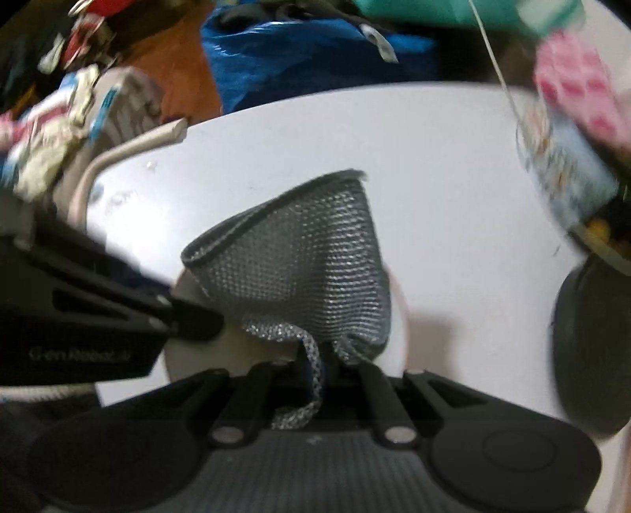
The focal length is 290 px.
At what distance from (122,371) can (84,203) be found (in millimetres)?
267

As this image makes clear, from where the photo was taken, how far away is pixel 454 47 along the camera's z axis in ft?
1.073

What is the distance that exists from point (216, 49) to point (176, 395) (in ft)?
1.542

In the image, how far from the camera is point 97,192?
23.6cm

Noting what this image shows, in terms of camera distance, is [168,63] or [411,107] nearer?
[411,107]

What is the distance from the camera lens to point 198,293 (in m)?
0.123

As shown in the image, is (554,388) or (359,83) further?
(359,83)

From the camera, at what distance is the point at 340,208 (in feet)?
0.358

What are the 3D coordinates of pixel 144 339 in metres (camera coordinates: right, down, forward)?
(-0.049, 0.018, 0.072)

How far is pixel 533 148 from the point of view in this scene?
212mm

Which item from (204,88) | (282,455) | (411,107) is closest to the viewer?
(282,455)

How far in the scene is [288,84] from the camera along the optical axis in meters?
0.354

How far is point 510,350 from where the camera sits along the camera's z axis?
7.13 inches

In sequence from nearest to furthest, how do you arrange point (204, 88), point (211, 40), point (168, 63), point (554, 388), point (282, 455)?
point (282, 455) → point (554, 388) → point (211, 40) → point (204, 88) → point (168, 63)

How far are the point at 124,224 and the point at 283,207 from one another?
0.641ft

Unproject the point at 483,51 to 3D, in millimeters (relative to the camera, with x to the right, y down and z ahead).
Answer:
(271, -364, 309)

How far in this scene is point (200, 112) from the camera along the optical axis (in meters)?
1.199

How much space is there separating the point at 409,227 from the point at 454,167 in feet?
0.280

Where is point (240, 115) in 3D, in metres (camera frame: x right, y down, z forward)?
(-0.075, -0.163, 0.256)

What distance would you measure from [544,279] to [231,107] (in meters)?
0.479

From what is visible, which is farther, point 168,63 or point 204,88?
point 168,63

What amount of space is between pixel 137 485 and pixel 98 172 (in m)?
0.331

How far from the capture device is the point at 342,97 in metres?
0.261
